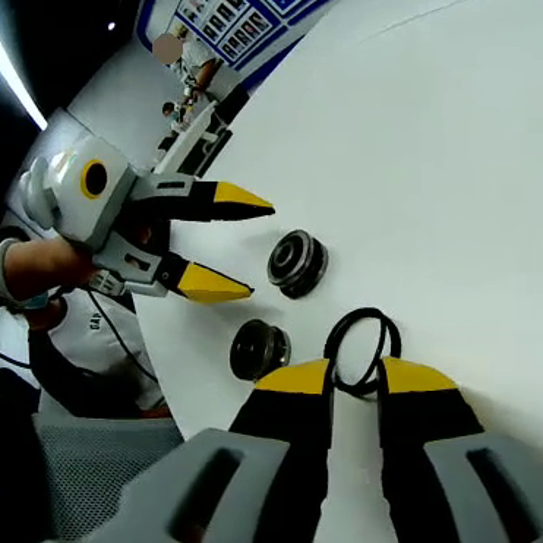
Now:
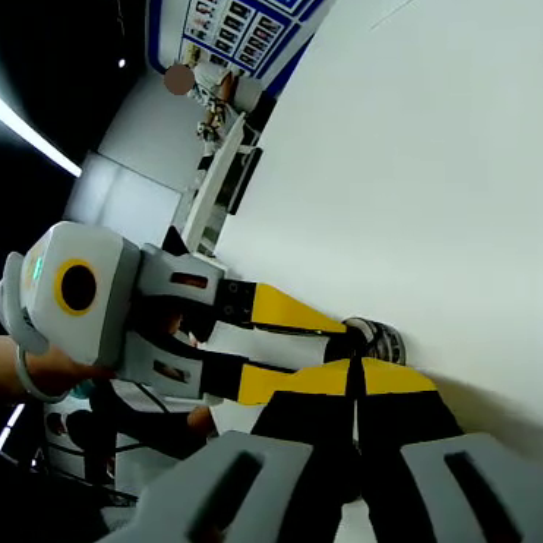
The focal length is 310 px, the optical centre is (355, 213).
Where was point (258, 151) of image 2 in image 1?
[227, 134]
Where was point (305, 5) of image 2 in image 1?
[297, 9]
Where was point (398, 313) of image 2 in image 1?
[334, 234]
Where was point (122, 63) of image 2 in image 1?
[111, 26]
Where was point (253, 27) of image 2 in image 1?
[243, 20]
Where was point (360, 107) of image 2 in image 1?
[330, 104]
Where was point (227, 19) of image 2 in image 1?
[221, 7]
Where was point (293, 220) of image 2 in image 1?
[258, 183]
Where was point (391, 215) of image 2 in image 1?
[339, 175]
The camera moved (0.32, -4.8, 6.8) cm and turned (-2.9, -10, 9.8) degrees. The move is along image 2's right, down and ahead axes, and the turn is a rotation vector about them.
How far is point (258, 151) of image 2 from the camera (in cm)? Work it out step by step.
In image 1: (227, 134)
Lens distortion: too large to triangulate
Depth ≈ 62.9 cm
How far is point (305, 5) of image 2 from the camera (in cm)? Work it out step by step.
In image 1: (297, 9)
Lens distortion: too large to triangulate
Depth ≈ 216.3 cm
